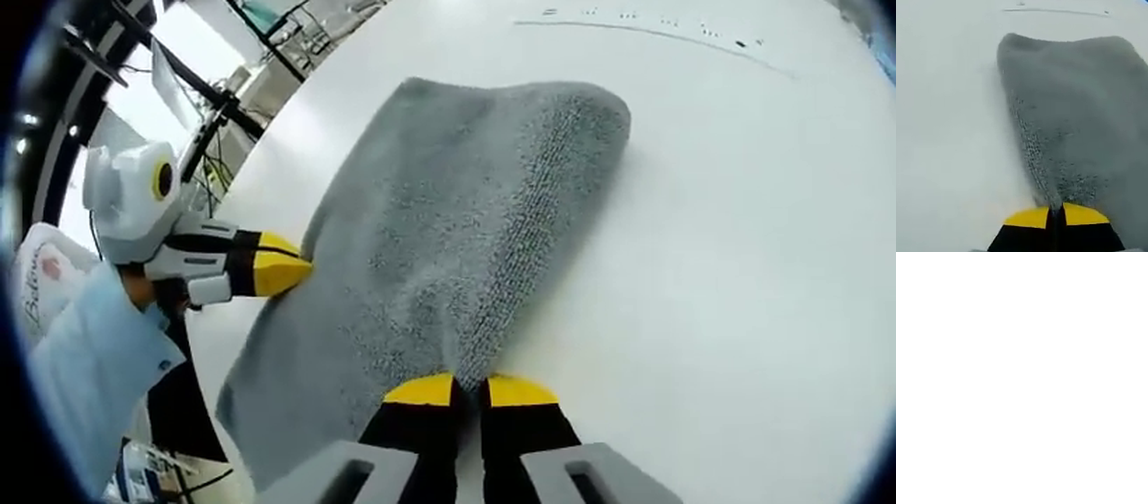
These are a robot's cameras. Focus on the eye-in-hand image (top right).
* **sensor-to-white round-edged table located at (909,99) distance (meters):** 0.164
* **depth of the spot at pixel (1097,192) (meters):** 0.117
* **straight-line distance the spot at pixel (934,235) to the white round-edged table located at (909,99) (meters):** 0.125
